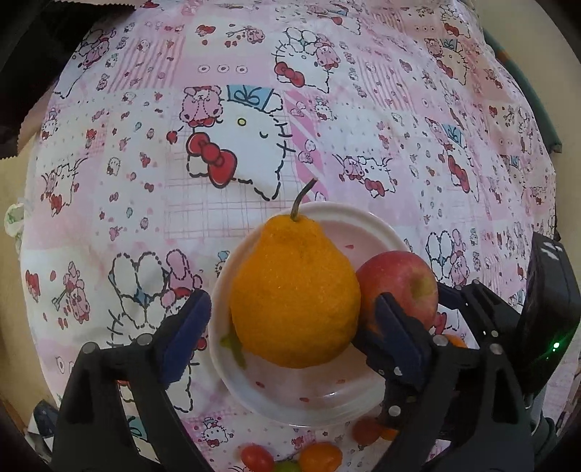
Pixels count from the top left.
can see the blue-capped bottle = No
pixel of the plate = (363, 225)
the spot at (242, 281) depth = 12.5 cm
